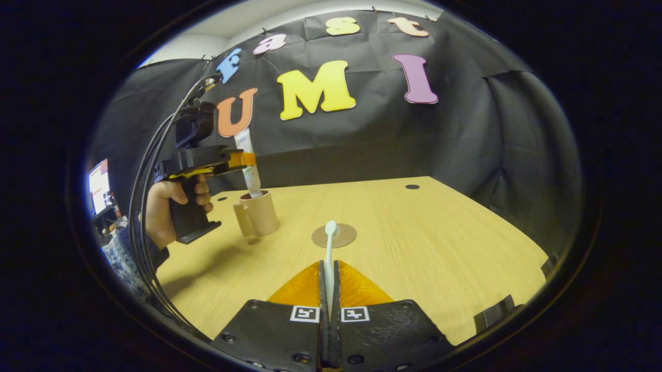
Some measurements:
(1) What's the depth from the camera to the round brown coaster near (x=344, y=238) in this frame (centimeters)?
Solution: Around 29.2 cm.
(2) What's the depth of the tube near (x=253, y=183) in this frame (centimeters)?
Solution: Around 30.8 cm.
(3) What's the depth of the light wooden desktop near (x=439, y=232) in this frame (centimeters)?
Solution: Around 25.1 cm.
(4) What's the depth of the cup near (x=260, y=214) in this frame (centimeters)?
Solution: Around 32.3 cm.
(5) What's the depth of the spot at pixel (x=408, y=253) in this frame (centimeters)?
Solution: Around 22.0 cm.
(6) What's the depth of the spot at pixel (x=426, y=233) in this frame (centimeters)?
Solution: Around 26.1 cm.
